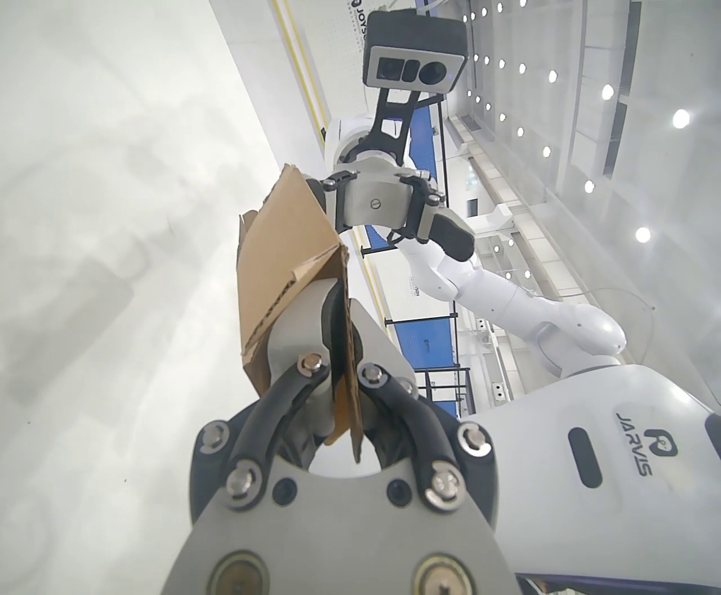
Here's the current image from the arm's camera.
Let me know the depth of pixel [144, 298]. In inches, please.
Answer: The depth is 10.8 in.
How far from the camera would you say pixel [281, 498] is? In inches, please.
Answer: It's 2.4 in away.
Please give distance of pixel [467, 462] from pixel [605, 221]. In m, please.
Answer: Around 5.701 m.
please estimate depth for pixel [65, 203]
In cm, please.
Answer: That's 21.0 cm.
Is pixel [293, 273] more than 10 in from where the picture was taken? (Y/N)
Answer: N
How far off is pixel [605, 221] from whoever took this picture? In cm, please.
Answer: The depth is 391.7 cm.
